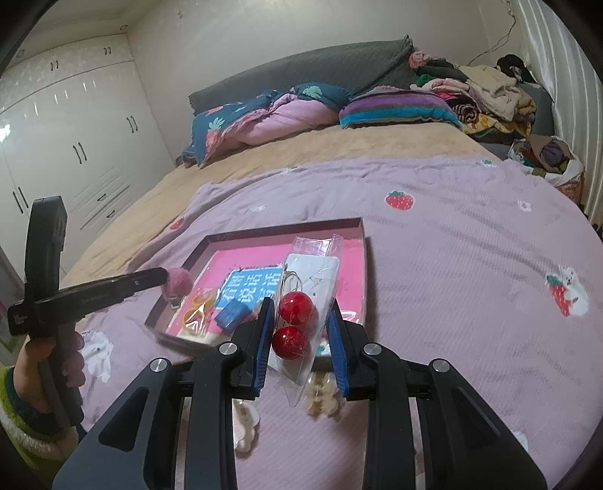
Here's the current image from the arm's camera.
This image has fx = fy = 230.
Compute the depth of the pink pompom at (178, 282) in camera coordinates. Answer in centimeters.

about 22.6 centimeters

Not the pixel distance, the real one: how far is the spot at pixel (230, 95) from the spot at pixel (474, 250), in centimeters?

about 226.4 centimeters

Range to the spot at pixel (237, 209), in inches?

about 22.0 inches

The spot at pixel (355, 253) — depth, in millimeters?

about 345 millimeters

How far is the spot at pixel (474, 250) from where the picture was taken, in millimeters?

about 266 millimeters

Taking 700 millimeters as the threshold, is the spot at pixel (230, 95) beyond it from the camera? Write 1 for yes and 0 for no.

1

